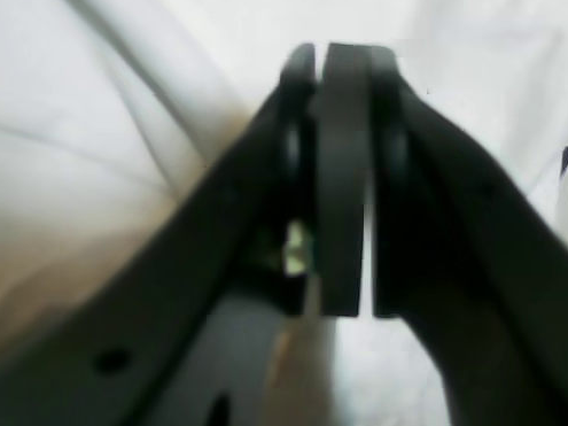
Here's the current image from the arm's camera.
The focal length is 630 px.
### what is distance of the surface at (78, 22) to the camera
Measure in cm.
16.6

### Looking at this photo, is the surface at (293, 148) farther from the camera than the surface at (553, 155)?
no

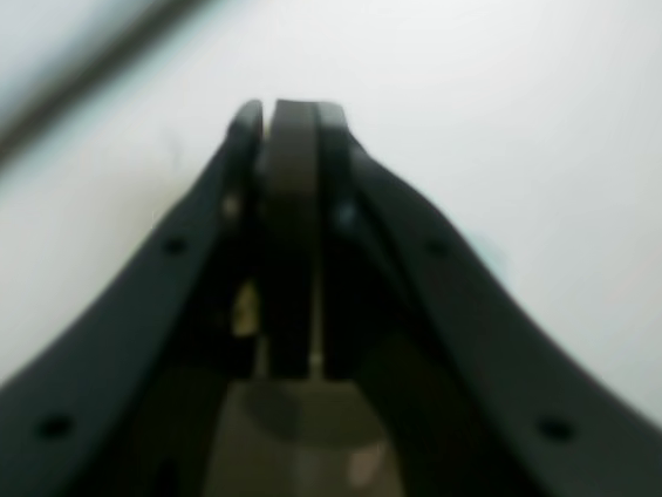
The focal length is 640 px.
### what is distance of the surface at (74, 216) to the camera
Measure in cm.
13.5

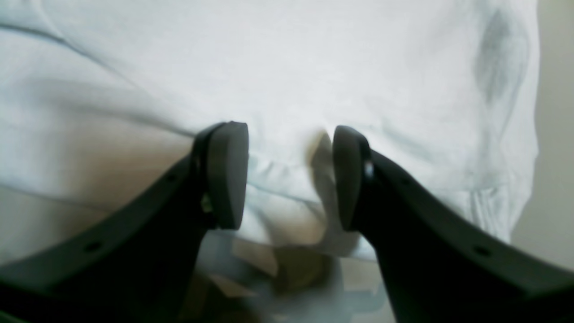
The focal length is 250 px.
### what is distance of the surface at (229, 210) to the camera
Measure in cm.
8.5

